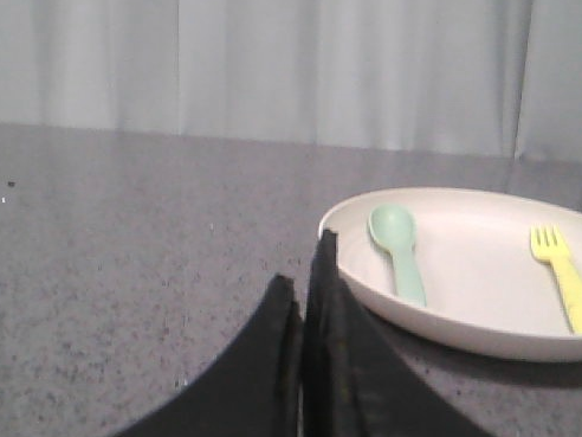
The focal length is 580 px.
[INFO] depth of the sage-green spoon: 0.407 metres
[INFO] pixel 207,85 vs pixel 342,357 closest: pixel 342,357
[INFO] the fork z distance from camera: 0.367 metres
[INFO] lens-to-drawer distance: not in this picture
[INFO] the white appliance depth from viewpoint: white appliance not visible
